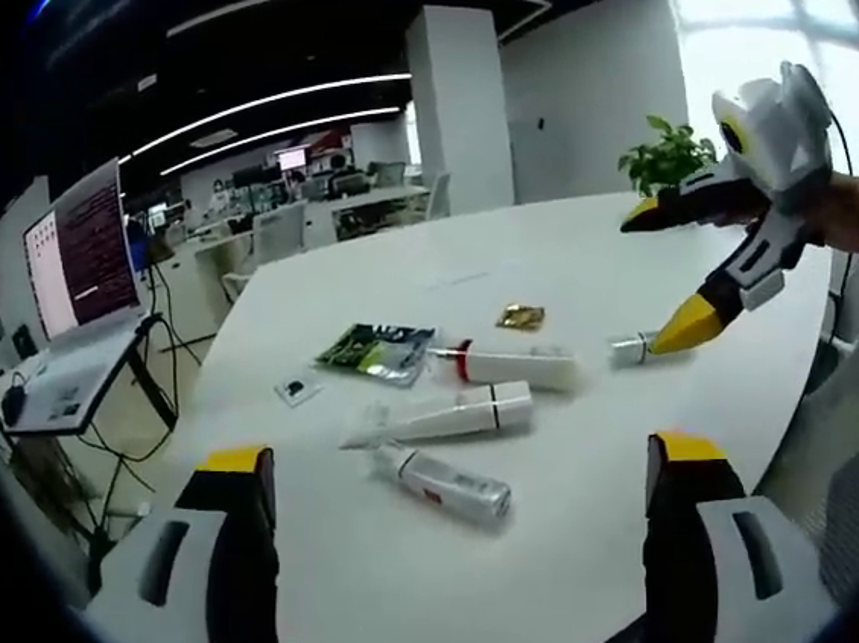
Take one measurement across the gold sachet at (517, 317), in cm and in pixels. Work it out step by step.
Real size: about 6.5 cm
Edge pixels: (500, 317), (545, 317)
Size in pixels = 545 - 500 = 45 px
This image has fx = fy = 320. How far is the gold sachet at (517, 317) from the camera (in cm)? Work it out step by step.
Depth = focal length * real size / size in pixels = 320 * 6.5 / 45 = 46.2 cm
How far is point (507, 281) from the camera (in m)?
0.600
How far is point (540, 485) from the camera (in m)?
0.222
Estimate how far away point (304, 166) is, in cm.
454.3
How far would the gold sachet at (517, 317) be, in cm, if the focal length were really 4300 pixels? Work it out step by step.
Depth = focal length * real size / size in pixels = 4300 * 6.5 / 45 = 621.1 cm
